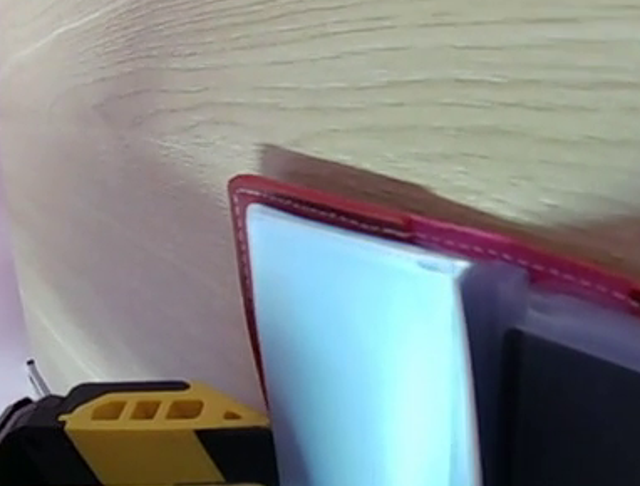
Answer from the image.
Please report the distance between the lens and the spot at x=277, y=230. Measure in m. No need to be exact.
0.14 meters

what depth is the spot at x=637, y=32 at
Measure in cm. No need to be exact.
8 centimeters

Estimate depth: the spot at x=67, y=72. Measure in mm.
309 millimeters

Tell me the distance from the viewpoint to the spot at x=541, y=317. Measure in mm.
95 millimeters

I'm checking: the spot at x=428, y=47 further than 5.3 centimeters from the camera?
yep

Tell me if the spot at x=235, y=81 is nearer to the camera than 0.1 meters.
nope

